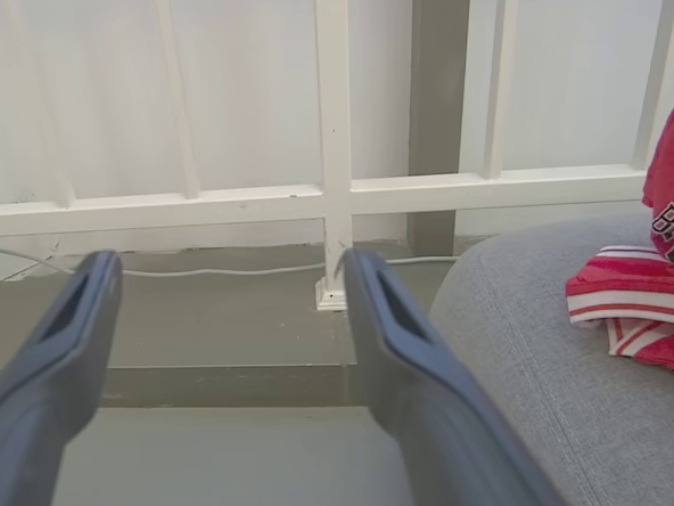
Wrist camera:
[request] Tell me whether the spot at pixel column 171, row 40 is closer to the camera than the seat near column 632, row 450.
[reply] No.
